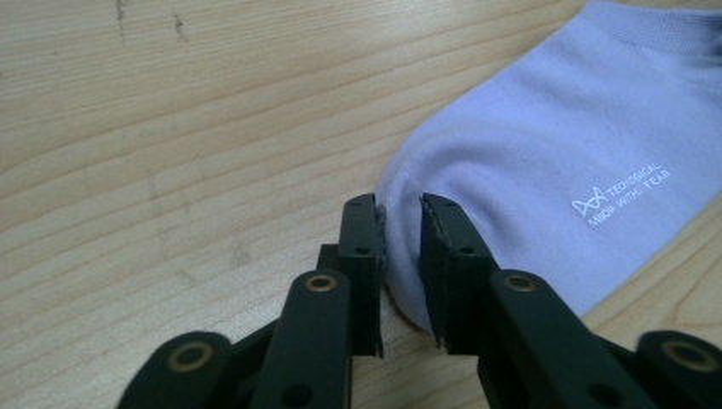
- the spot at pixel (407, 86) z distance from camera (m): 0.14
- the spot at pixel (501, 271) z distance from camera (m): 0.07
- the spot at pixel (566, 288) z distance from camera (m): 0.10
- the spot at pixel (123, 58) z distance from camera (m): 0.14
- the spot at pixel (421, 217) z distance from camera (m): 0.09
- the spot at pixel (268, 67) z distance from camera (m): 0.14
- the spot at pixel (678, 91) camera range (m): 0.13
- distance from the spot at pixel (501, 271) to the spot at pixel (268, 67) (m): 0.11
